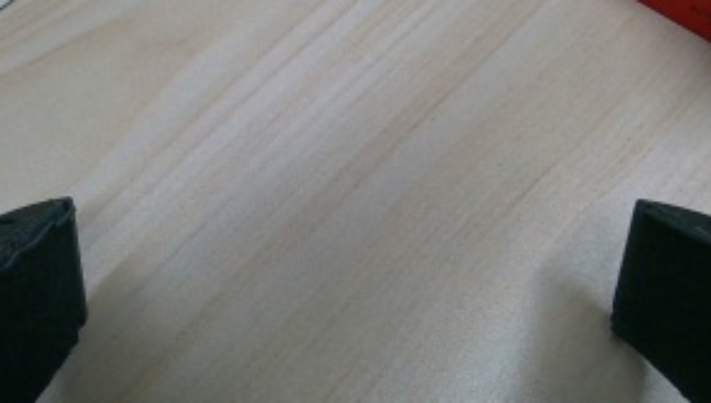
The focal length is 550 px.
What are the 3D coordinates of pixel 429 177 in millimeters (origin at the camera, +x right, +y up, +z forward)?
(15, 5, 111)

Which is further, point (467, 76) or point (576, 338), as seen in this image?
point (467, 76)

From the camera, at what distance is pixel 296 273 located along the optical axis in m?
0.101

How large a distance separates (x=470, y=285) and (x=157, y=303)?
0.186ft

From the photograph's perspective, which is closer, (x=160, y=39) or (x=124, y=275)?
(x=124, y=275)

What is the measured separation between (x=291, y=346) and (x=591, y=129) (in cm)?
7.7

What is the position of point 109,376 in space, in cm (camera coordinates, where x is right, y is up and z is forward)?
(-4.2, -3.0, 9.0)

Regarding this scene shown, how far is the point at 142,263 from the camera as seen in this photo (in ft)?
0.322

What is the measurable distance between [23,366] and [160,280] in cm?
3.3

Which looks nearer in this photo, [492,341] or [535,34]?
[492,341]

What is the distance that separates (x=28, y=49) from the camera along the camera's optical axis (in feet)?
0.377

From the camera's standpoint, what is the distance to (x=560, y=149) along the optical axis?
0.117m

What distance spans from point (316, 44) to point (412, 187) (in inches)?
1.59

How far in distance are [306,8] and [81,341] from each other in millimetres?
86

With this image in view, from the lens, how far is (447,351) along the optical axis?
9.8 cm

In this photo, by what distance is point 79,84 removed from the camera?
11.2 centimetres

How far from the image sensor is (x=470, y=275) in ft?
0.340

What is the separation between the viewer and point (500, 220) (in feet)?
0.358

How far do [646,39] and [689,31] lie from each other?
1.1cm

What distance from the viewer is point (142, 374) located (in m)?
0.090

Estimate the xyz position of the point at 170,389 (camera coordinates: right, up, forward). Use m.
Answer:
(-0.031, -0.032, 0.090)
